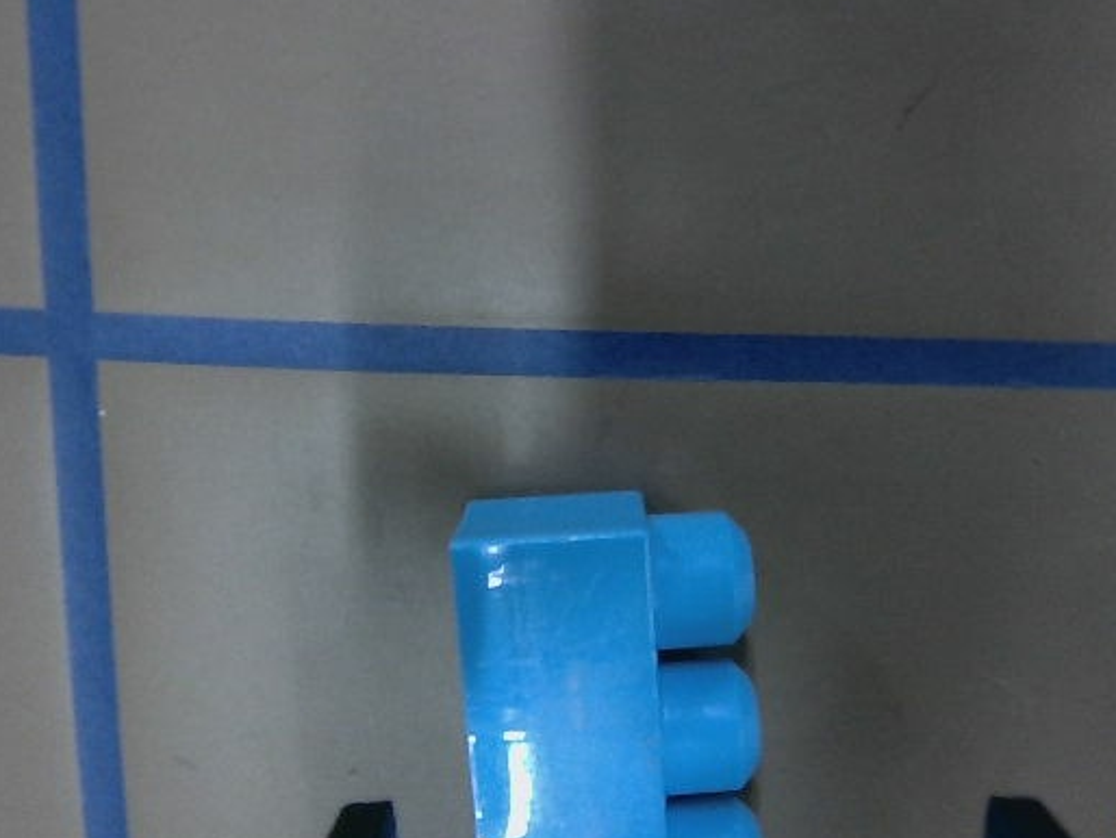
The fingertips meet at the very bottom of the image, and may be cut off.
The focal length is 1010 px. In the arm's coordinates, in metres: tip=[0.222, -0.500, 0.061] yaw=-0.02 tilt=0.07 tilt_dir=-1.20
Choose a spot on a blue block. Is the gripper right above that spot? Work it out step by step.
Blue block: pixel (600, 743)
Spot straight below the gripper: (677, 717)
Gap right in the picture ≈ -0.015 m
Gap up in the picture ≈ -0.002 m
Picture right, in the arm's axes = (cos(yaw), sin(yaw)) = (cos(-0.02), sin(-0.02)) = (1.000, -0.020)
Picture up, in the arm's axes = (-sin(yaw), cos(yaw)) = (0.020, 1.000)
Move = gap right × picture right + gap up × picture up = -0.015 × (1.000, -0.020) + (-0.002) × (0.020, 1.000) = (-0.015, -0.002) m
Goal = tip + move = (0.222, -0.500) + (-0.015, -0.002) = (0.207, -0.502) m
Length of the move = √((-0.015)² + (-0.002)²) = 0.015 m
Lined up (within 0.02 m)? 0.015 < 0.02, so yes
